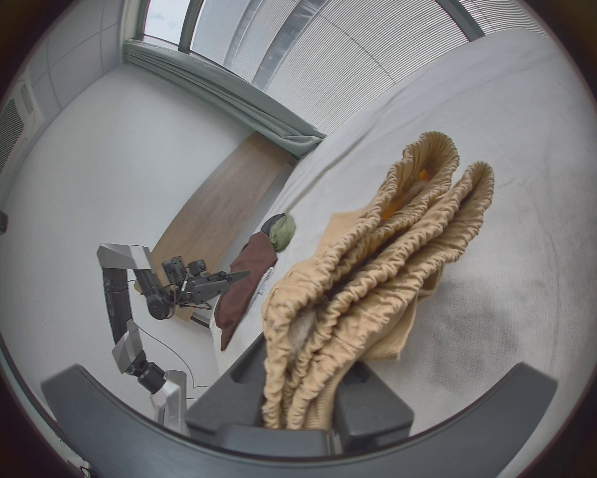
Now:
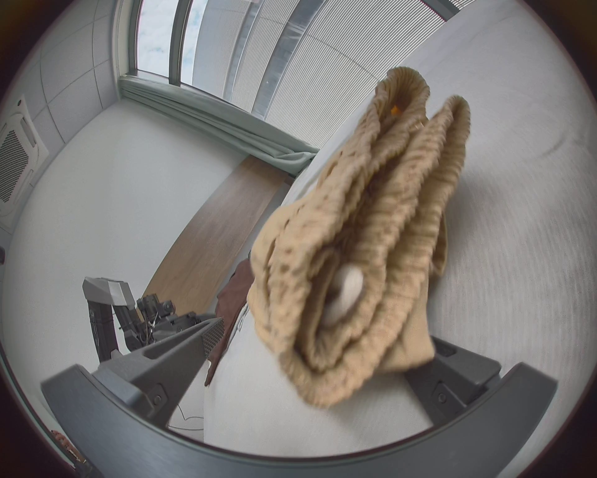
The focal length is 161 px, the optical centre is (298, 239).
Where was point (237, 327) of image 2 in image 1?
[258, 291]
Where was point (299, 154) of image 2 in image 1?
[306, 137]
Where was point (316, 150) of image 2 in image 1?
[323, 136]
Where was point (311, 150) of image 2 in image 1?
[318, 135]
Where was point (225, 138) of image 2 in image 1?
[233, 112]
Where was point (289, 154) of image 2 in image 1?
[296, 136]
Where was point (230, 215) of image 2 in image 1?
[234, 190]
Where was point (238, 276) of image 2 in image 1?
[253, 247]
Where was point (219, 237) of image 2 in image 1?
[224, 211]
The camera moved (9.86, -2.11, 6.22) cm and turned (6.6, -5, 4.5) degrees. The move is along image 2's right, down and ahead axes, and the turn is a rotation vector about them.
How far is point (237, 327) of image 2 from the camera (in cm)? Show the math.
Same point in image 1: (258, 291)
Lens distortion: too large to triangulate
Estimated depth: about 38.4 cm
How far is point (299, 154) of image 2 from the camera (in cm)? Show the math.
Same point in image 1: (306, 137)
Lens distortion: too large to triangulate
Estimated depth: about 109.0 cm
